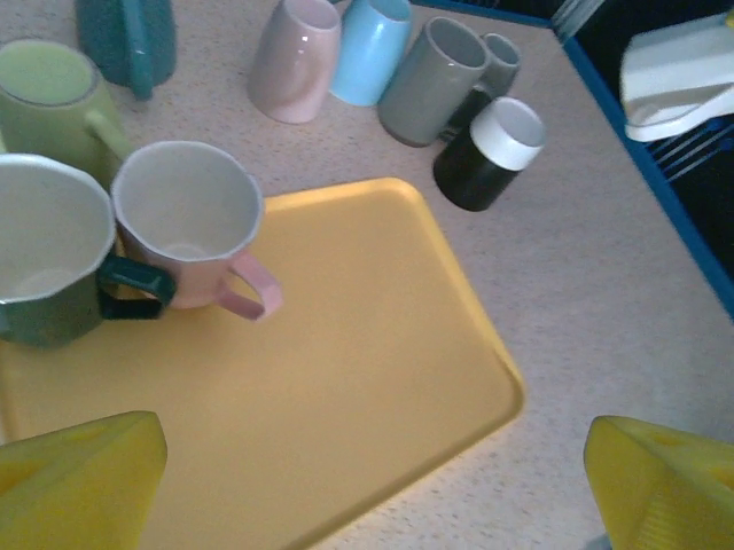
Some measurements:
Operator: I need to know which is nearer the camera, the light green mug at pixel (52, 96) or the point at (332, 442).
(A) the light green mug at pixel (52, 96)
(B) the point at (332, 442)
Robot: A
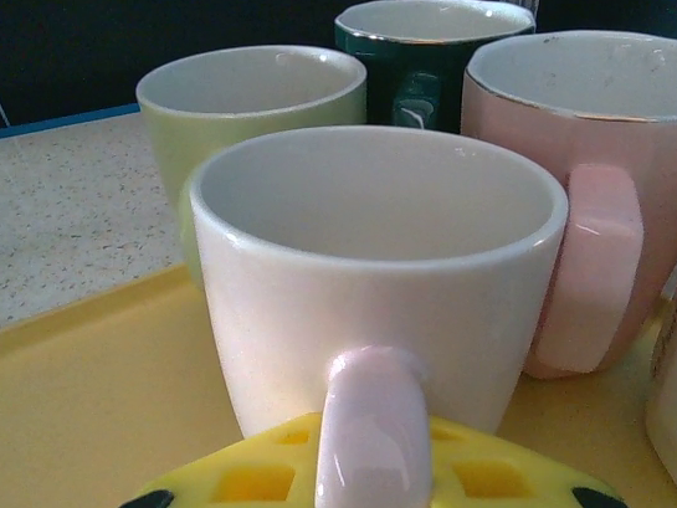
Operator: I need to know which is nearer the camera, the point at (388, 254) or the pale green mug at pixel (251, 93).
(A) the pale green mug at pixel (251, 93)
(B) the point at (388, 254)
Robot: B
